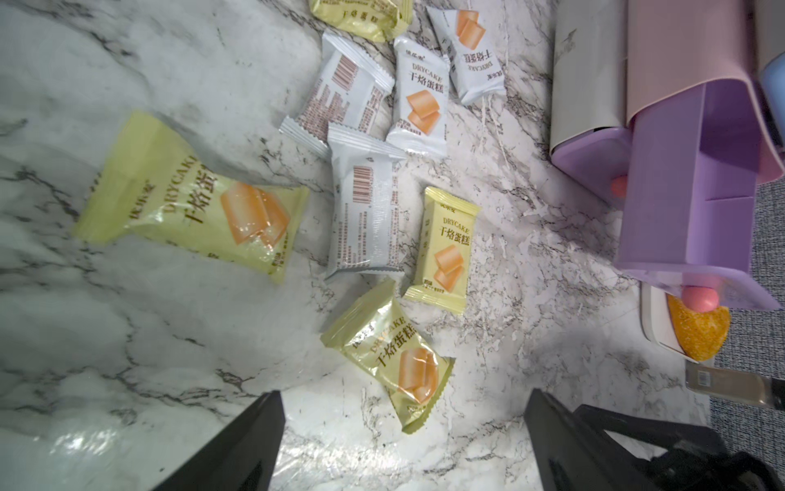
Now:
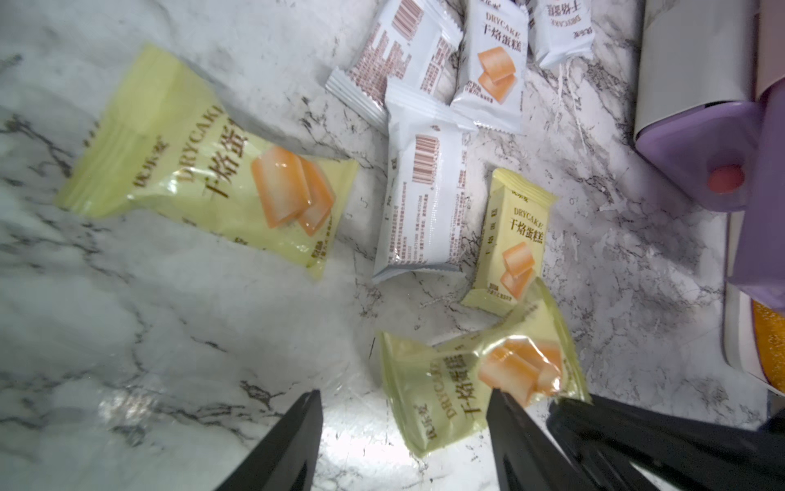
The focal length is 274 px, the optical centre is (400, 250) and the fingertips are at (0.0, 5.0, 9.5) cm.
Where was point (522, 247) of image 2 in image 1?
[451, 249]
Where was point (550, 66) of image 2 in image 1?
[471, 101]
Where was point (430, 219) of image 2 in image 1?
[370, 230]
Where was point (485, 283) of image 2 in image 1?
[421, 279]
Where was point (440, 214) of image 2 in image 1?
[378, 226]
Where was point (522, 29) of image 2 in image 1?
[444, 75]
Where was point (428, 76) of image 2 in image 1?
[364, 117]
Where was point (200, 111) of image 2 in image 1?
[179, 160]
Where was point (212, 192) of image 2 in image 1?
[190, 219]
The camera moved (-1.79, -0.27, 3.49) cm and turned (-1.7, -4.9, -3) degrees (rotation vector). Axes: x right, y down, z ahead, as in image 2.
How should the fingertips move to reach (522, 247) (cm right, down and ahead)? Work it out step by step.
In image 1: (451, 249)
Lens distortion: small
Without the rotation = (451, 249) rotated by (1.7, 4.9, 3) degrees = (476, 244)
Parallax in x = 476 - 522 = -46 px
Pixels from centre = 476 - 400 = 76 px
Depth = (focal length * move right - pixels from centre * move ahead) / parallax = (274 * (-1.79) - 76 * 3.49) / (-46) = (-490.46 - 265.24) / (-46) = -755.7 / (-46) = 16.4 cm
Right of the camera = (x - centre x) * depth / focal length = (522 - 400) * 16.4 / 274 = 7.3 cm
Down from the camera = (y - centre y) * depth / focal length = (247 - 250) * 16.4 / 274 = -0.2 cm
Offset = (right, down, depth) - fingertips = (7.3, -0.2, 16.4) - (0.0, 5.0, 9.5) = (7.3, -5.2, 6.9) cm
Would closing now pinch that exact spot? no
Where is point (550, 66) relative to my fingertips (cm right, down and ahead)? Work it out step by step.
In image 1: (471, 101)
Lens distortion: small
Without the rotation = (471, 101) rotated by (1.7, 4.9, 3) degrees = (506, 91)
Parallax in x = 506 - 550 = -44 px
Pixels from centre = 506 - 400 = 106 px
Depth = (focal length * move right - pixels from centre * move ahead) / parallax = (274 * (-1.79) - 106 * 3.49) / (-44) = (-490.46 - 369.94) / (-44) = -860.4 / (-44) = 19.6 cm
Right of the camera: about 10.8 cm
Down from the camera: about -12.4 cm
Offset = (right, down, depth) - fingertips = (10.8, -12.4, 19.6) - (0.0, 5.0, 9.5) = (10.8, -17.4, 10.1) cm
Would closing now pinch that exact spot? no
